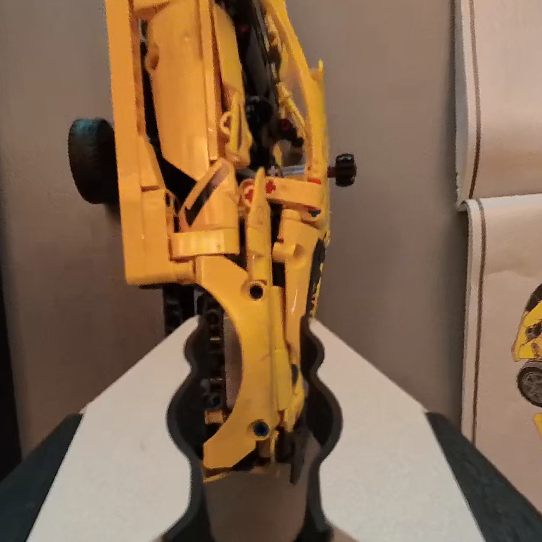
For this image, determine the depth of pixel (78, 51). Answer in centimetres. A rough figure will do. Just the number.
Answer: 30
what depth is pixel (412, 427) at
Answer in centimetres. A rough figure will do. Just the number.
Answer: 9
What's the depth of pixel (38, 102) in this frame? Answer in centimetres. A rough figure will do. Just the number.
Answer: 29
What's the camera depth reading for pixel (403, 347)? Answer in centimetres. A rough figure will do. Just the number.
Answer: 26
